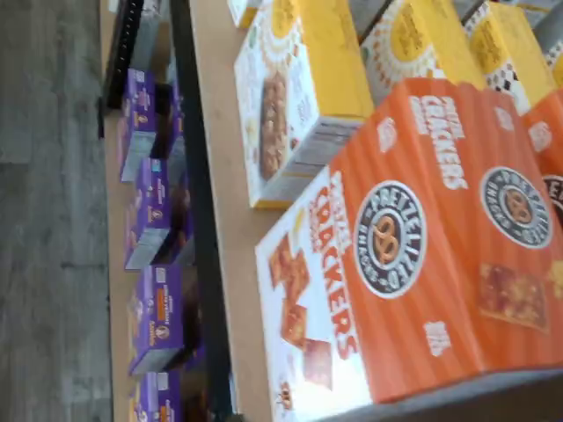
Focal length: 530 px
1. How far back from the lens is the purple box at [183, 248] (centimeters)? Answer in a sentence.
The camera depth at the purple box at [183, 248] is 101 cm.
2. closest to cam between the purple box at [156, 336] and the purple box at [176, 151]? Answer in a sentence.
Between the purple box at [176, 151] and the purple box at [156, 336], the nearer to the camera turns out to be the purple box at [156, 336].
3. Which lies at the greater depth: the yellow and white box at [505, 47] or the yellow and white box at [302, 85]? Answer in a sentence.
Of the yellow and white box at [505, 47] and the yellow and white box at [302, 85], the one farther from the camera is the yellow and white box at [505, 47].
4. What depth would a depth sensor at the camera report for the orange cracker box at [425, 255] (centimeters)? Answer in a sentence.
From the lens, the orange cracker box at [425, 255] is about 23 cm away.
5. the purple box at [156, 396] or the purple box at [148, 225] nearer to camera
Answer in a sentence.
Out of the purple box at [156, 396] and the purple box at [148, 225], closest to the camera is the purple box at [156, 396].
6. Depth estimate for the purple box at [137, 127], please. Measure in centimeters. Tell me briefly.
The depth of the purple box at [137, 127] is 97 cm.
